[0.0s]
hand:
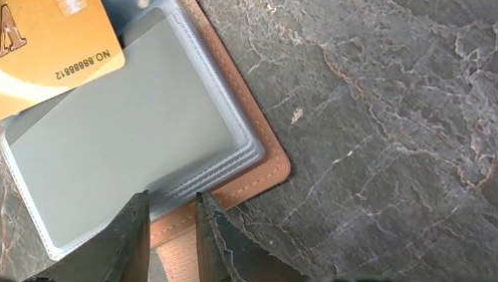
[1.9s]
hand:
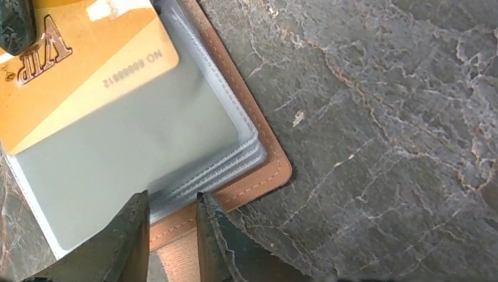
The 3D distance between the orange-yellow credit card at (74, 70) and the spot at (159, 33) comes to 3.4cm.
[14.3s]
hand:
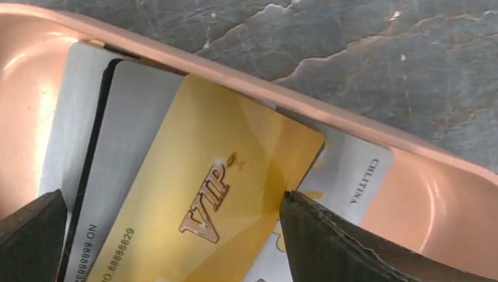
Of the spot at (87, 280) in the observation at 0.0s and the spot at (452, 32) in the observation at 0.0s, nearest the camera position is the spot at (87, 280) in the observation at 0.0s.
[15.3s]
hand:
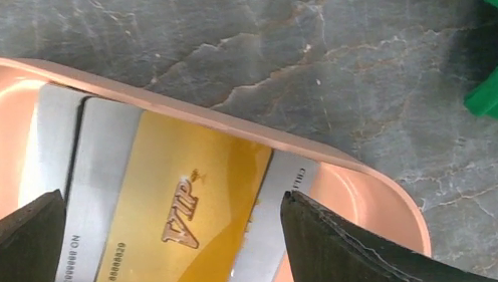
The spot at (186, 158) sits 17.1cm from the camera.
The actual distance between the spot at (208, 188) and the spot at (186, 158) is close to 1.5cm.
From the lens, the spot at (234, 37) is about 17.8cm away.
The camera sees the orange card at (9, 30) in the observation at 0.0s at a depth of 14.6cm.
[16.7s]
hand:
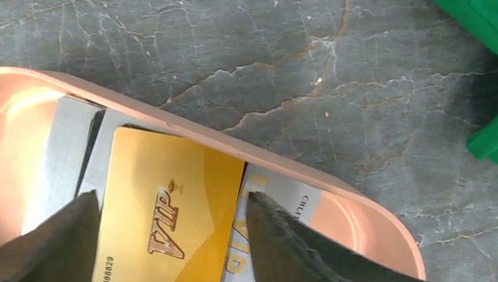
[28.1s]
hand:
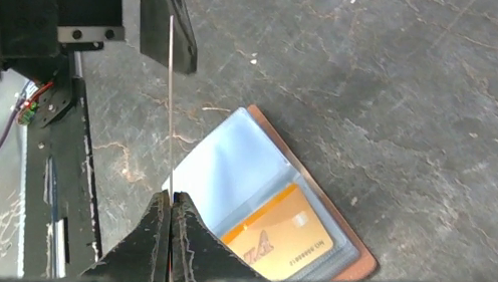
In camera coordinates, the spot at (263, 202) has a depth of 30.5cm.
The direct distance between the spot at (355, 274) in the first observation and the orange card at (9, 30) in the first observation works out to 14.7cm.
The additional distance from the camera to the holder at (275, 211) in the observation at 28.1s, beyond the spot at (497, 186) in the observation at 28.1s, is 4.5cm.
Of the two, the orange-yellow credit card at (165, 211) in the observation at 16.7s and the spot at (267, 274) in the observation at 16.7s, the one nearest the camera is the spot at (267, 274) in the observation at 16.7s.
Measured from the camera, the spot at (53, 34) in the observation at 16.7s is 17.5cm away.
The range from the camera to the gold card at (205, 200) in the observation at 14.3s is 14.4cm.
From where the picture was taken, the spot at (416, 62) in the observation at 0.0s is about 13.7cm away.
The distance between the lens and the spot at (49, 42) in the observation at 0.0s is 14.6cm.
